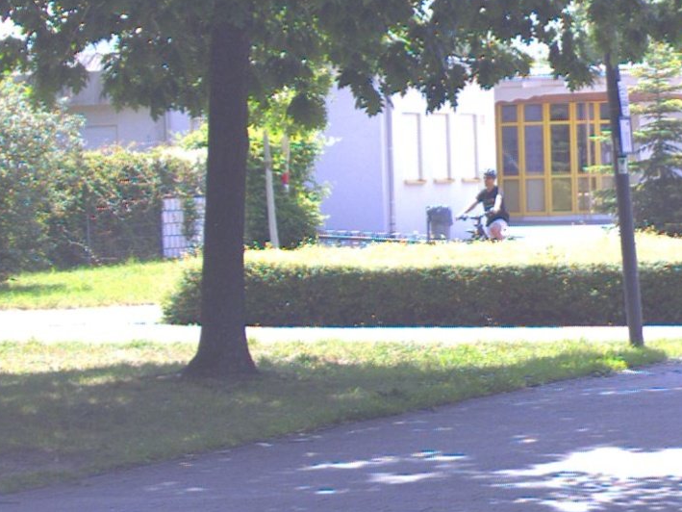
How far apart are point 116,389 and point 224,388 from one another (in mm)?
825

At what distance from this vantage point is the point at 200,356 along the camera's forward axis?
28.8 meters

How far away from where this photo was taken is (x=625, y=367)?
2664 centimetres

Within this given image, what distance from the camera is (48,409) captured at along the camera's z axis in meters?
23.2

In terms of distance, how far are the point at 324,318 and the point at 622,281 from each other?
3.06 meters

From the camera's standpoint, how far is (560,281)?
33.5m

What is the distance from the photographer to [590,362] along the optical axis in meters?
27.2

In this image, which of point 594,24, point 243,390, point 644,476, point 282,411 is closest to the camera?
point 644,476

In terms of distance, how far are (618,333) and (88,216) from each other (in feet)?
66.7

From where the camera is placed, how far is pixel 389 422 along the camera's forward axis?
22447 millimetres

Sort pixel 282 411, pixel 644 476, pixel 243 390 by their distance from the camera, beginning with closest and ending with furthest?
pixel 644 476, pixel 282 411, pixel 243 390

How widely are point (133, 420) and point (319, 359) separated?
20.1 feet

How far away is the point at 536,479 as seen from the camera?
17.8m

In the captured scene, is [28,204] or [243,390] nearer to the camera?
[243,390]

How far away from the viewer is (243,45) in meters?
25.9

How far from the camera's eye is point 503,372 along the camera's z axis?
25.9 metres

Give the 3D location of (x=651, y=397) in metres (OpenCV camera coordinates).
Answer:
(2.21, 1.00, 23.38)

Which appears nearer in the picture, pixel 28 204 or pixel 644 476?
pixel 644 476

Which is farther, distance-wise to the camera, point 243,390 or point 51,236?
point 51,236

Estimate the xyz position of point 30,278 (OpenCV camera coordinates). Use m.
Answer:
(-4.01, 0.29, 42.70)

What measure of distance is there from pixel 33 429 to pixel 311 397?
2.88 m

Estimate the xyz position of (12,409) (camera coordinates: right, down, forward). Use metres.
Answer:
(-2.27, 1.05, 22.86)

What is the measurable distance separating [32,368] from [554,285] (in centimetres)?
791
